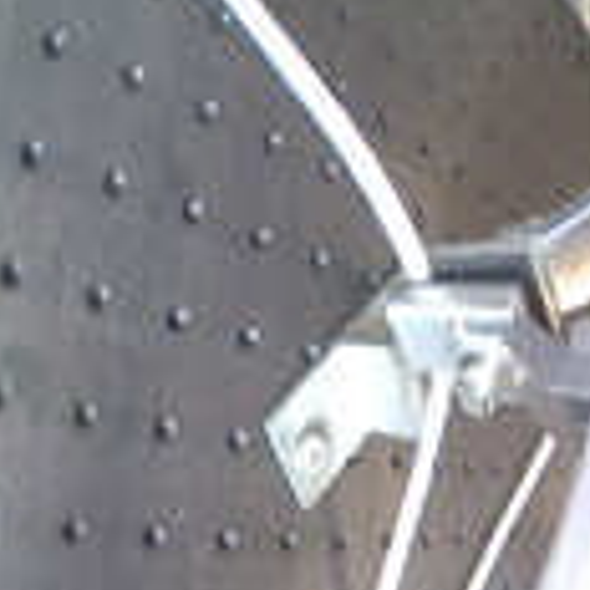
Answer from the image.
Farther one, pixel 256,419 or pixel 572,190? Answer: Pixel 572,190.
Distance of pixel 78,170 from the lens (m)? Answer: ~0.149 m.
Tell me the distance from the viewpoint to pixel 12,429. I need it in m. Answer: ~0.136 m.
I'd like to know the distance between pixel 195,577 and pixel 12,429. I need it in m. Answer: ~0.069 m.
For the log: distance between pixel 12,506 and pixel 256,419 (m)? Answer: ~0.082 m.
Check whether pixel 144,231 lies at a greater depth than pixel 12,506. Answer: Yes.
